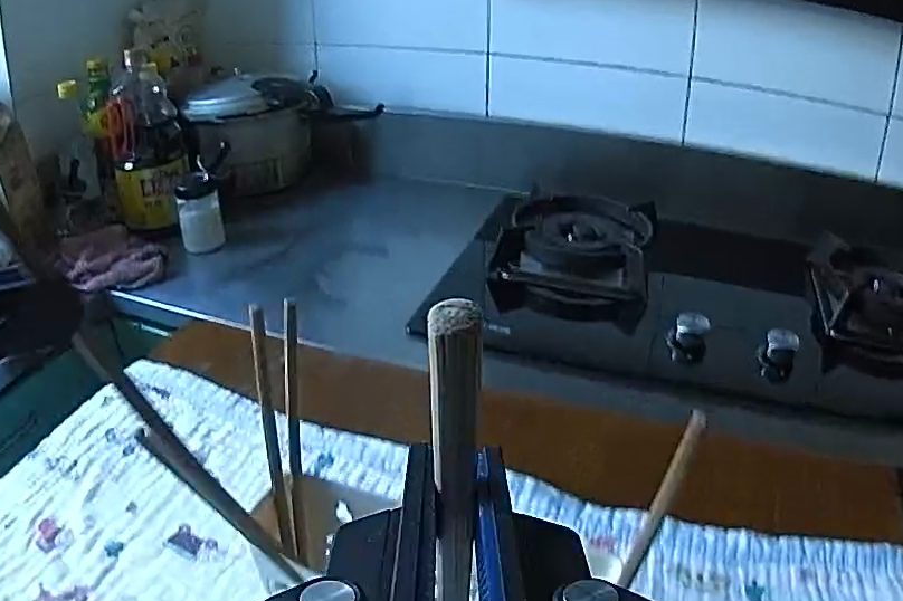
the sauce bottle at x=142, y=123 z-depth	95.9 cm
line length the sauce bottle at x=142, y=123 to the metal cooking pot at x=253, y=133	18.8 cm
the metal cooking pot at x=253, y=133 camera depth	107.3 cm
